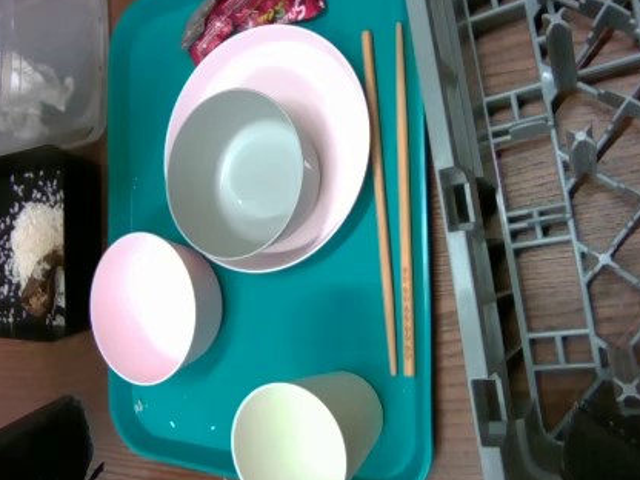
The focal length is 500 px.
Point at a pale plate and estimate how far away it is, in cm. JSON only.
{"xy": [279, 60], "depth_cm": 37.6}
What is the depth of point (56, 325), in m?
0.517
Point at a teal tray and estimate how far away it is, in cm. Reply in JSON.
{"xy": [303, 313], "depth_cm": 37.4}
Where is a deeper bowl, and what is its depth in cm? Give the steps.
Location: (242, 166)
Opposite edges: (182, 232), (292, 122)
Size in pixels = √((292 - 182)² + (232 - 122)²) = 156 px
True size ≈ 11.5 cm
Depth = focal length · true size / size in pixels = 500 · 11.5 / 156 = 36.9 cm
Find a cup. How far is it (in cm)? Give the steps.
Location: (306, 420)
Opposite edges: (245, 398), (355, 472)
Size in pixels = √((355 - 245)² + (472 - 398)²) = 133 px
True size ≈ 7.5 cm
Depth = focal length · true size / size in pixels = 500 · 7.5 / 133 = 28.2 cm
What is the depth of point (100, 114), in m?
0.484
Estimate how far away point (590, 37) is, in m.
0.267
